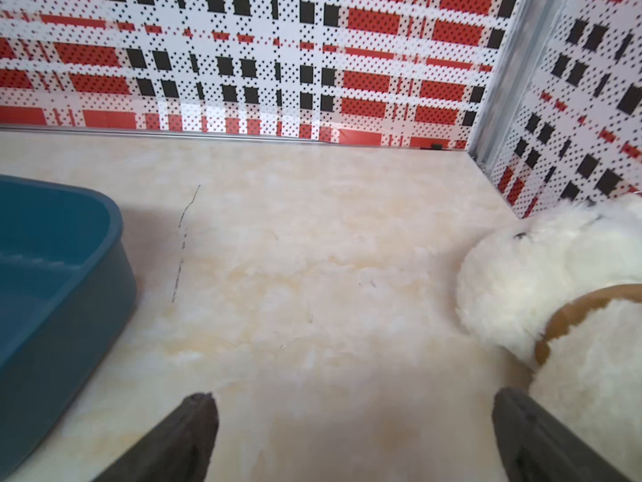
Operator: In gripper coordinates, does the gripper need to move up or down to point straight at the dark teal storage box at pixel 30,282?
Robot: It's down.
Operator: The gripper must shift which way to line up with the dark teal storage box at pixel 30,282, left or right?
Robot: Left, as far as I can tell.
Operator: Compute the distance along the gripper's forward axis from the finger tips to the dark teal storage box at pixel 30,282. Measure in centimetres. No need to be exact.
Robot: That'd be 12 centimetres.
